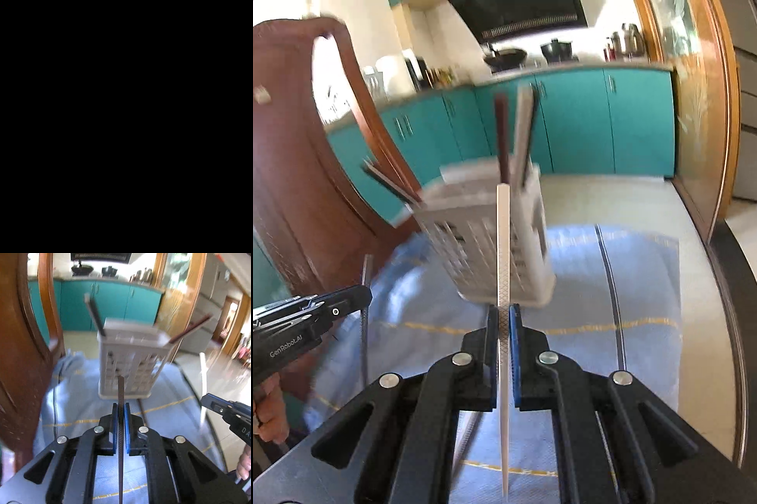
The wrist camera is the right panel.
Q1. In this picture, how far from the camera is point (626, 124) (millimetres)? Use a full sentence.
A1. The range from the camera to point (626, 124) is 1168 millimetres.

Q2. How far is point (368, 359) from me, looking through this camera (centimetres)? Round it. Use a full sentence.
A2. Point (368, 359) appears at a camera distance of 28 centimetres.

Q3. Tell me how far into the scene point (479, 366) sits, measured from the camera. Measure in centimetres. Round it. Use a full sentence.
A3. The range from the camera to point (479, 366) is 8 centimetres.

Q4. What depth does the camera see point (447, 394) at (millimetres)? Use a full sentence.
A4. The camera sees point (447, 394) at a depth of 63 millimetres.

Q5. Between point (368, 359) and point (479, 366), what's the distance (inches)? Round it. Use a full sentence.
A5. Taking depth into account, point (368, 359) and point (479, 366) are 11 inches apart.

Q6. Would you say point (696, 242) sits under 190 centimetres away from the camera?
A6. Yes

